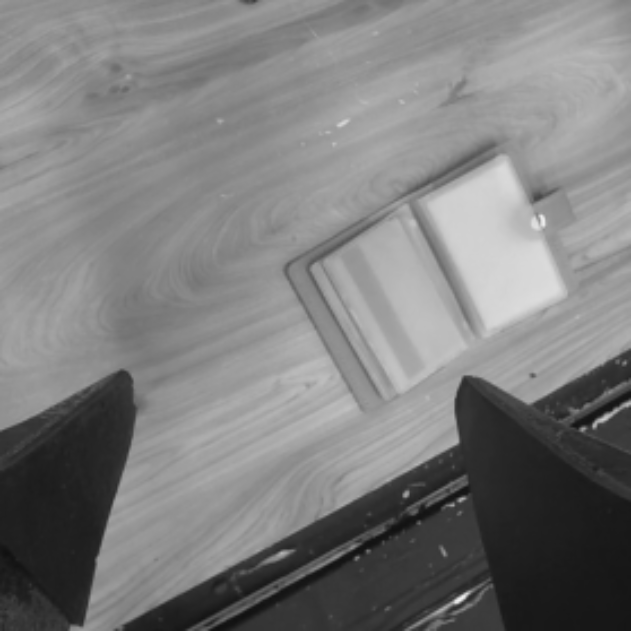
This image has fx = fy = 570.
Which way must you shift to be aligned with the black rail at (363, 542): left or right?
Right, that's it.
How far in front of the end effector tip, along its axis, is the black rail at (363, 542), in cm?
That'd be 3.8 cm.
